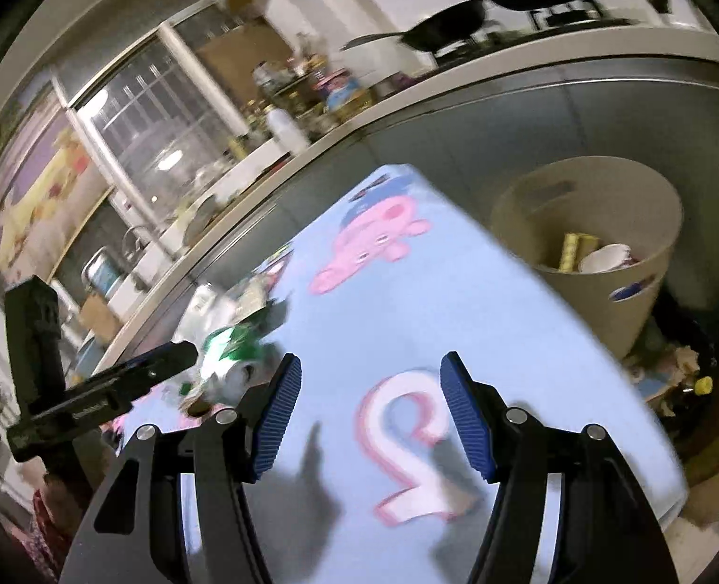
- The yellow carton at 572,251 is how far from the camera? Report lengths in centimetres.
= 29.1
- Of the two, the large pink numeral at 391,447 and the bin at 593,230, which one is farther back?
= bin
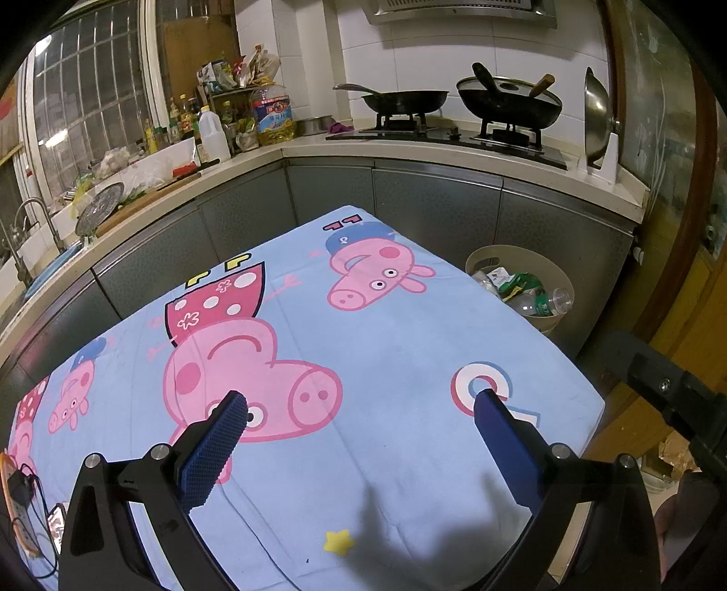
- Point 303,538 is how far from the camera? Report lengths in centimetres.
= 18.3
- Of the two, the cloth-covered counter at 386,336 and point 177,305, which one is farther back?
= point 177,305
